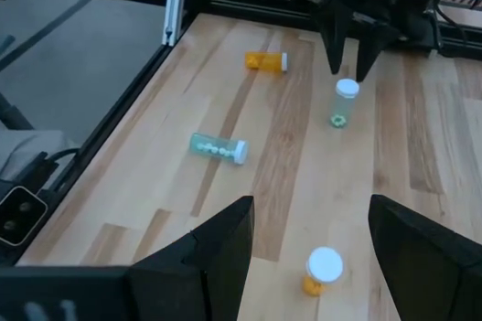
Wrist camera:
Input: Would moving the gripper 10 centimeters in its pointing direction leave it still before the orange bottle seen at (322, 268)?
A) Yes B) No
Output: B
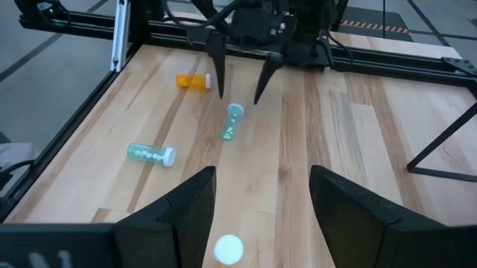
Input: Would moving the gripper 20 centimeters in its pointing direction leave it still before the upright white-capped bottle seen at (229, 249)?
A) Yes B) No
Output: B
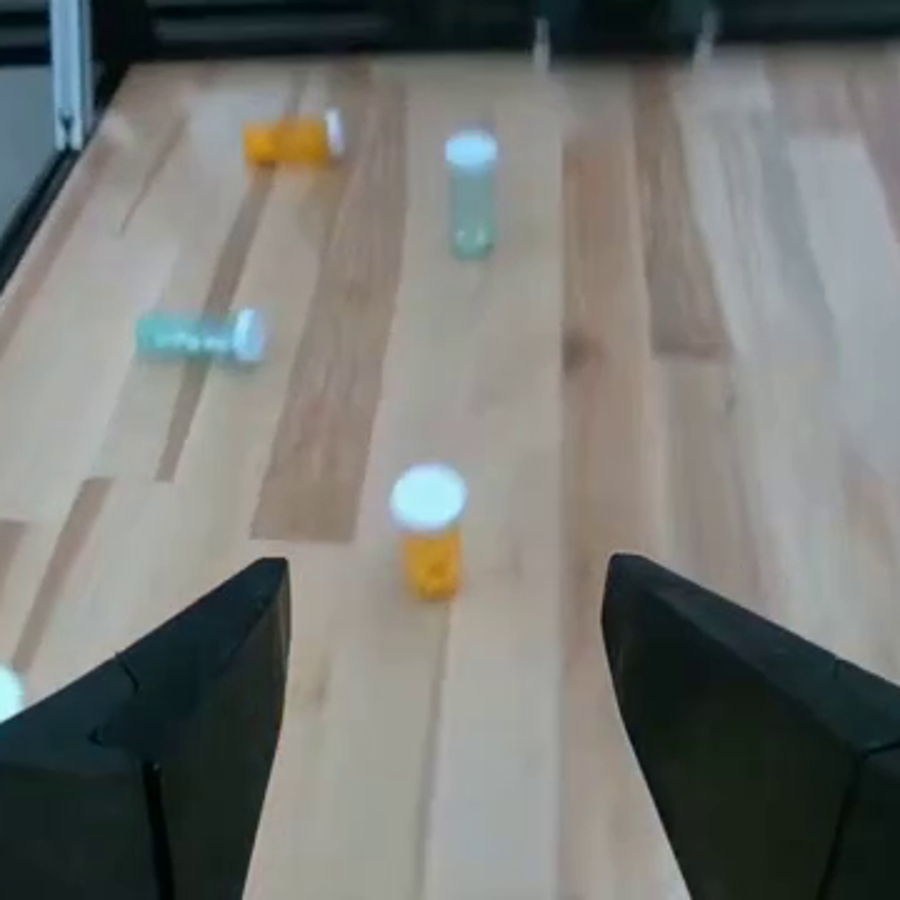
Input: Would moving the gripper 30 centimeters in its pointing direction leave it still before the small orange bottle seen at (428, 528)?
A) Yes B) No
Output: B
